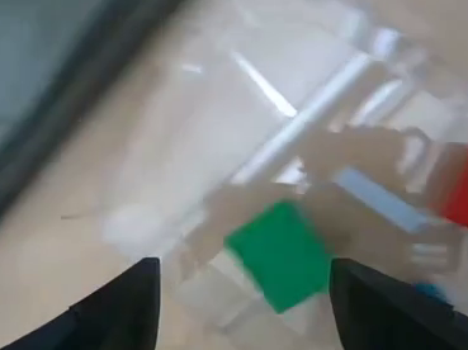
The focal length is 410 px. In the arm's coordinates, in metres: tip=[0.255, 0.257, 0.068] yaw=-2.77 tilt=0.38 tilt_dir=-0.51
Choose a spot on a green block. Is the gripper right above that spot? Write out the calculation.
Green block: pixel (277, 246)
Spot straight below the gripper: (266, 253)
Offset right in the picture ≈ 0.004 m
Offset up in the picture ≈ 0.003 m
Picture right, in the arm's axes = (cos(yaw), sin(yaw)) = (cos(-2.77), sin(-2.77)) = (-0.932, -0.363)
Picture up, in the arm's axes = (-sin(yaw), cos(yaw)) = (0.363, -0.932)
Move = offset right · picture right + offset up · picture up = 0.004 · (-0.932, -0.363) + 0.003 · (0.363, -0.932) = (-0.003, -0.004) m
New position = tip + move = (0.255, 0.257) + (-0.003, -0.004) = (0.252, 0.253) m
Distance to move = √((-0.003)² + (-0.004)²) = 0.005 m
Lined up (within 0.02 m)? 0.005 < 0.02, so yes
